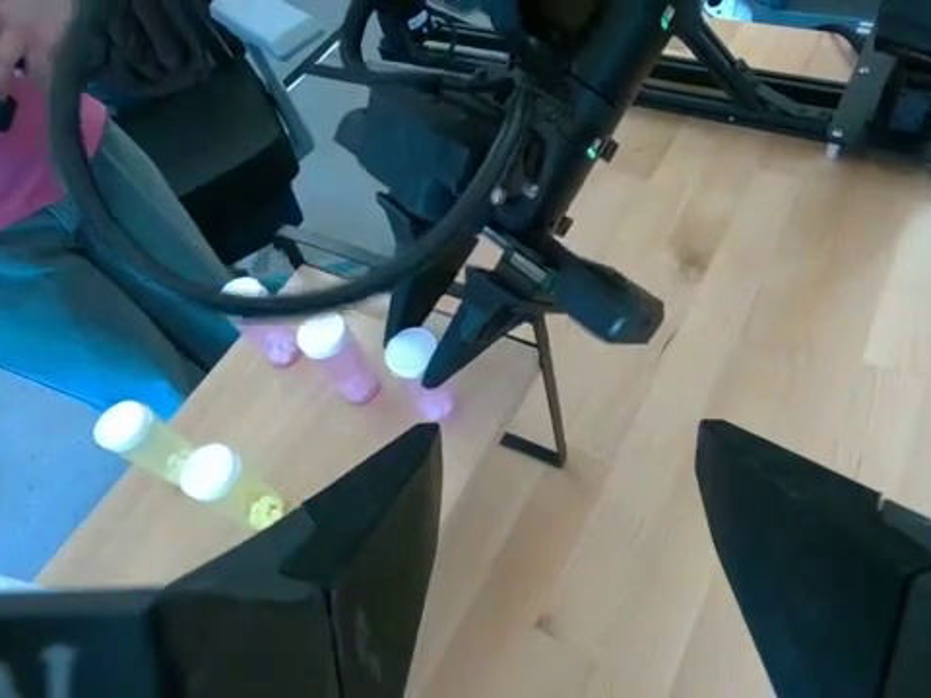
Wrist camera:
**Question:** Suppose you drive the end effector forward by 10 inches. Would you still come up short of the white cap near (x=214, y=464)? Return a boolean.
**Answer:** false

**Question:** tcp to the bottle near (x=330, y=346) along the approach axis, how far
Answer in inches. Reply in plain English.
**Answer:** The bottle near (x=330, y=346) is 8.4 inches ahead.

**Question:** How far must I translate sideways so my jaws align with the bottle near (x=330, y=346)? Answer in inches. Reply in plain English.
**Answer:** Approximately 4.3 inches left.

**Question:** How far to the side of the end effector does the white cap near (x=214, y=464) lie? Answer in inches. Reply in plain English.
**Answer:** It comes to 6.2 inches left.

**Question:** Up or down, in the image from the gripper's camera, to point the fingers at the white cap near (x=214, y=464)? Reply in plain English.
**Answer:** It has to go down to point at the white cap near (x=214, y=464).

